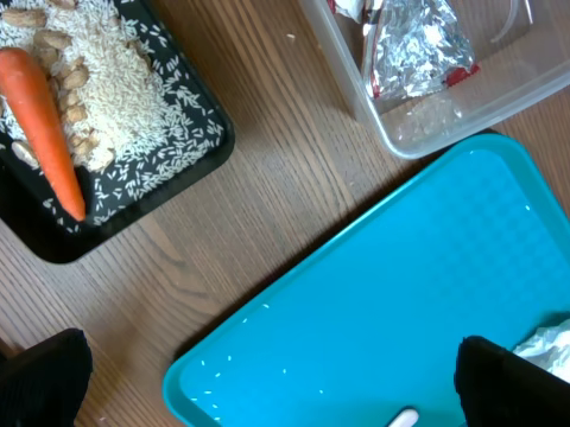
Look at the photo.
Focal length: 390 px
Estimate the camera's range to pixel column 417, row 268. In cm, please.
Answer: 37.4 cm from the camera.
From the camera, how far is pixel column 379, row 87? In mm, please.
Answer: Approximately 296 mm.
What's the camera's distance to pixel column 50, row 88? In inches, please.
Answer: Somewhere near 11.0 in.
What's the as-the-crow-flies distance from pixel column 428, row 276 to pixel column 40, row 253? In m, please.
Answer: Roughly 0.341 m.
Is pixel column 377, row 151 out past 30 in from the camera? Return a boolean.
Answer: False
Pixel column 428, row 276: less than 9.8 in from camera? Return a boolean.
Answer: False
